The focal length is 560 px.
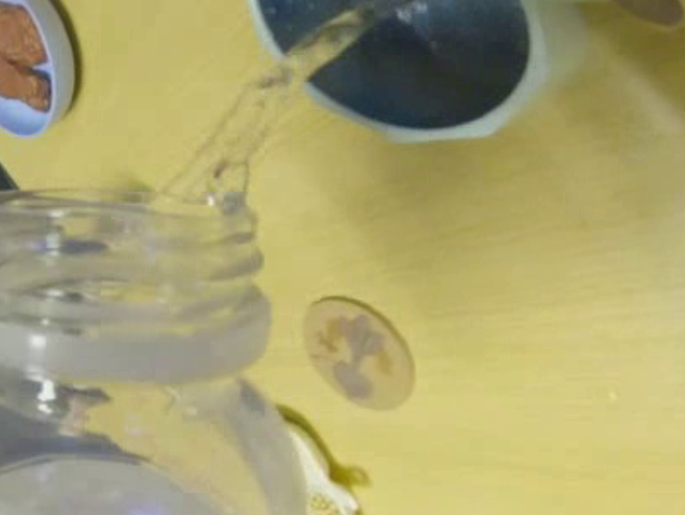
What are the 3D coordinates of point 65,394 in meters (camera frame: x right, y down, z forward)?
(-0.034, 0.019, 0.060)

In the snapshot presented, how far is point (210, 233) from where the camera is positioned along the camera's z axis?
71 mm

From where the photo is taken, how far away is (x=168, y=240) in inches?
2.64

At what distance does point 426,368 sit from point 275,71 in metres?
0.212

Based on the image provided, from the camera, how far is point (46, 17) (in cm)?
32.5

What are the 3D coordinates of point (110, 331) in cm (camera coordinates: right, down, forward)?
(-2.7, 1.0, 6.1)

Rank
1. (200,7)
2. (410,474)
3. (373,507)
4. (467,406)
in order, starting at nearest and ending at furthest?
1. (200,7)
2. (467,406)
3. (410,474)
4. (373,507)

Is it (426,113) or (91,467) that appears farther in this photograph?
(426,113)

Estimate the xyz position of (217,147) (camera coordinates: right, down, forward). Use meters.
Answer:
(-0.074, -0.083, 0.359)

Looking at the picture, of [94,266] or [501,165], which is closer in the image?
[94,266]

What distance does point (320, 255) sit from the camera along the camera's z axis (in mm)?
355

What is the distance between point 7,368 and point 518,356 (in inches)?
11.00

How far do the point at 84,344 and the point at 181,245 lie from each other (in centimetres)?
1.9

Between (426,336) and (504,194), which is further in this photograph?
(426,336)

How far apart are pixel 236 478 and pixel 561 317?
0.774ft

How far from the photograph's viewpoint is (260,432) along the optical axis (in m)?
0.079

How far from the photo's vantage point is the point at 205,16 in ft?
0.979

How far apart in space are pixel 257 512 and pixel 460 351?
263 millimetres

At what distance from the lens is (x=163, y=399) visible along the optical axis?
2.64 inches

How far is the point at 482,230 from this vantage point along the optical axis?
0.280 meters

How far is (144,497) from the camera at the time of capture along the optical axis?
62 mm

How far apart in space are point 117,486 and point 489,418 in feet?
0.985

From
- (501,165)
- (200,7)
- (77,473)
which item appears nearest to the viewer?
(77,473)
